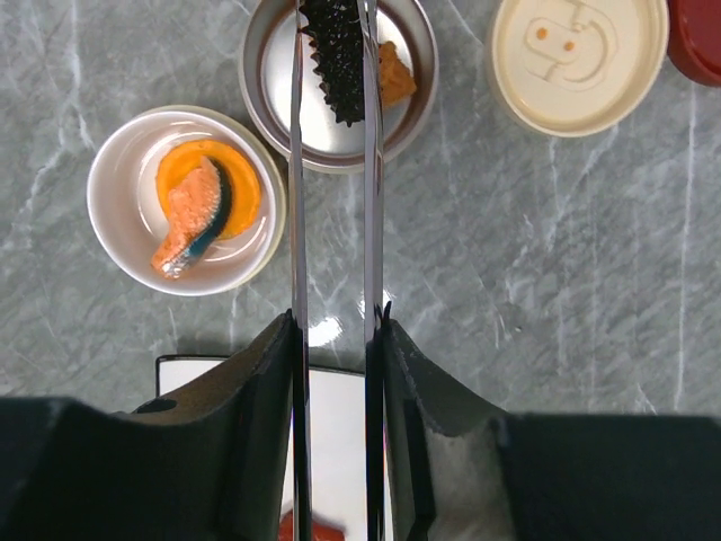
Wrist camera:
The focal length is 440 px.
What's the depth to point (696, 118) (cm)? 32.0 centimeters.
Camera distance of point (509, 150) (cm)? Its depth is about 31.8 centimeters.
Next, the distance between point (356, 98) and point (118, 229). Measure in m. 0.171 meters or so.
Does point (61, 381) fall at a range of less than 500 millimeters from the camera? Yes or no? yes
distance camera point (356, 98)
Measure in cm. Somewhere near 20.5 centimeters.
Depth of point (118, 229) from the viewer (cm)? 27.1 centimeters or so.
